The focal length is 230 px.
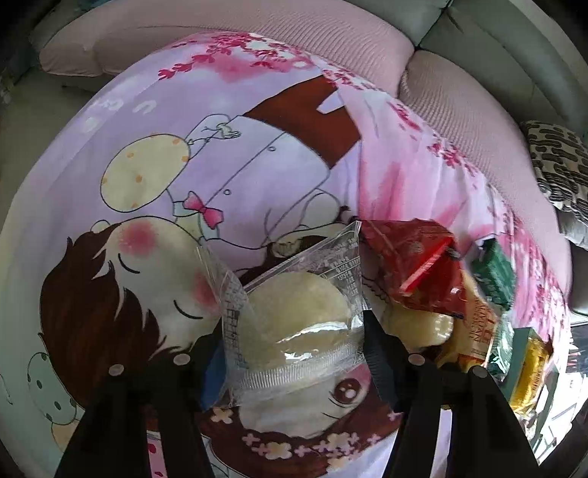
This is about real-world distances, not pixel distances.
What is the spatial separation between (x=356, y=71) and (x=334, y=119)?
17.7 cm

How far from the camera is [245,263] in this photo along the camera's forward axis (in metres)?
0.131

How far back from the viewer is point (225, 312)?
94 millimetres

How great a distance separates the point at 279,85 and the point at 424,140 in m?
0.163

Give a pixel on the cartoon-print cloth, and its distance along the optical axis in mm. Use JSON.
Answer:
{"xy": [165, 153], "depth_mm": 134}

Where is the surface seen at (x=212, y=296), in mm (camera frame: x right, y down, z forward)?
(-46, 32, 123)

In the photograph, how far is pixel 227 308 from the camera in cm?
9.4

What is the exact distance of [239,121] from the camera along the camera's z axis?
0.507 feet

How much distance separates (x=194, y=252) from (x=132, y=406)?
89mm

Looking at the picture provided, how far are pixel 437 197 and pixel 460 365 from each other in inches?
5.90

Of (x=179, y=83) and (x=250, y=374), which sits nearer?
(x=250, y=374)

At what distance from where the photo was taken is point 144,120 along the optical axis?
14.0cm

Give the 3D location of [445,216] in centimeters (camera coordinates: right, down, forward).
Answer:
(14.2, -2.3, 18.6)

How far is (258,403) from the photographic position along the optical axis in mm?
113

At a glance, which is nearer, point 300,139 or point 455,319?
point 455,319

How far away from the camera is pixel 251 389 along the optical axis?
89 millimetres

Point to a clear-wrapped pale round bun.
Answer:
(294, 316)

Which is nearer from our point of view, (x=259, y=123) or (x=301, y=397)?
(x=301, y=397)

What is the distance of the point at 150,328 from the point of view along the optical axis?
0.354ft
